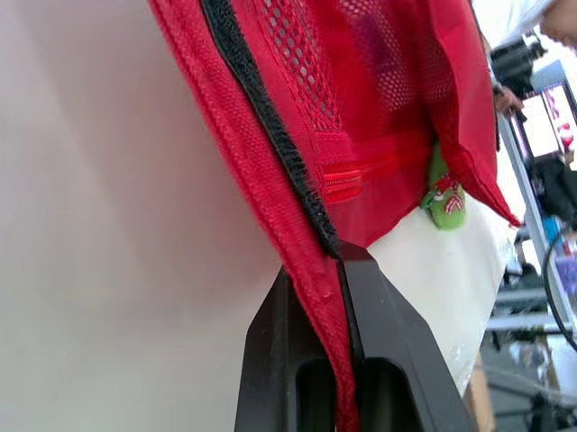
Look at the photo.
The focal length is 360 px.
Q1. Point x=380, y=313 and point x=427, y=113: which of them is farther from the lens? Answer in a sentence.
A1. Measured from the camera, the farther of point x=380, y=313 and point x=427, y=113 is point x=427, y=113.

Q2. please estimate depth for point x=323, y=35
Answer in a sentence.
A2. The depth of point x=323, y=35 is 161 millimetres.

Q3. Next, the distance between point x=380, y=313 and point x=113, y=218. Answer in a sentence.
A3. The estimated distance from point x=113, y=218 to point x=380, y=313 is 73 millimetres.

